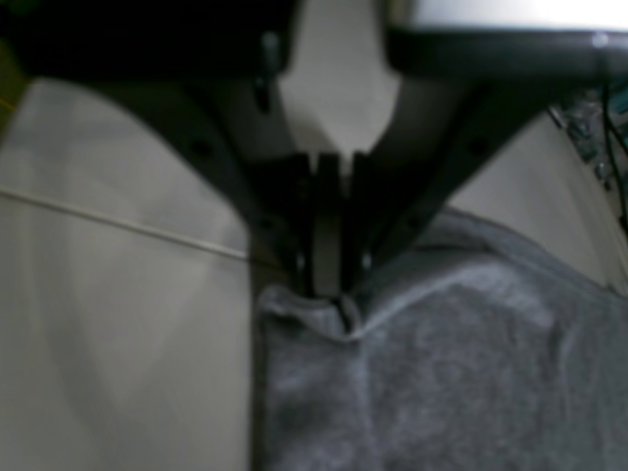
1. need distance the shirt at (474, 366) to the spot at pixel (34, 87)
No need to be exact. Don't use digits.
Eighteen centimetres
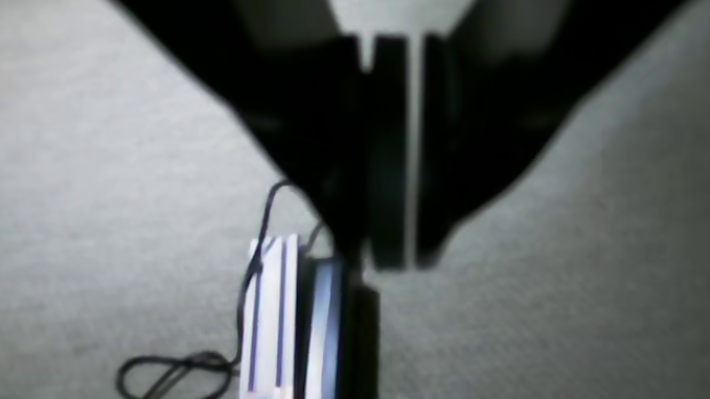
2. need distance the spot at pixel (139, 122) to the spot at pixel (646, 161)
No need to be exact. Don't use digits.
Seventy-seven centimetres
